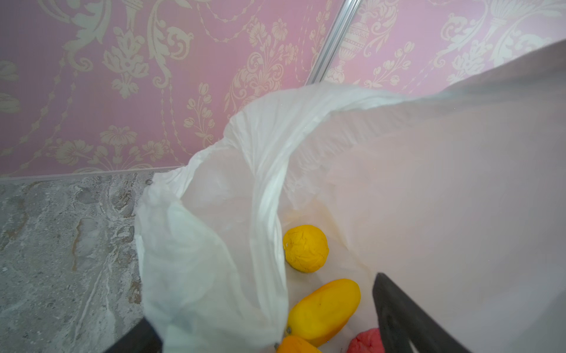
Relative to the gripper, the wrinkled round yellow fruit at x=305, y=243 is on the right.
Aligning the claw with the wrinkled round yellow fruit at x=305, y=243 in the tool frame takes 3 cm right and 12 cm down.
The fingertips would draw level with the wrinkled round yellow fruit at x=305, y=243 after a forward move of 14 cm.
